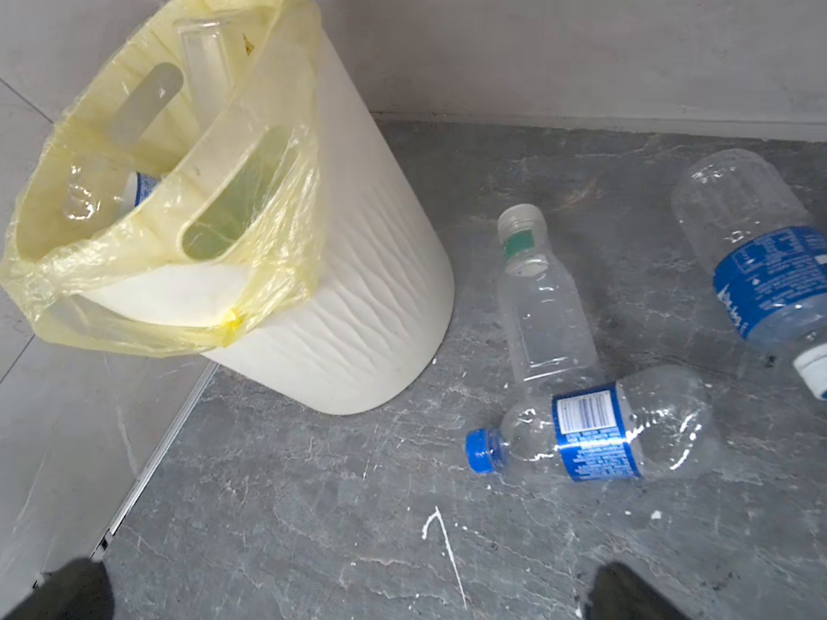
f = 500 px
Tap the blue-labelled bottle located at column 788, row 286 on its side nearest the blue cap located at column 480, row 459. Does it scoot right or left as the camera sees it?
right

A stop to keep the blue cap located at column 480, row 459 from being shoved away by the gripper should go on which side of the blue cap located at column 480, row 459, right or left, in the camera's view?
right

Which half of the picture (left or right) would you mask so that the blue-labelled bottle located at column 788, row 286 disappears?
right

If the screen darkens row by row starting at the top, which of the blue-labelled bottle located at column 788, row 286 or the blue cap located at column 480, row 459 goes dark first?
the blue-labelled bottle

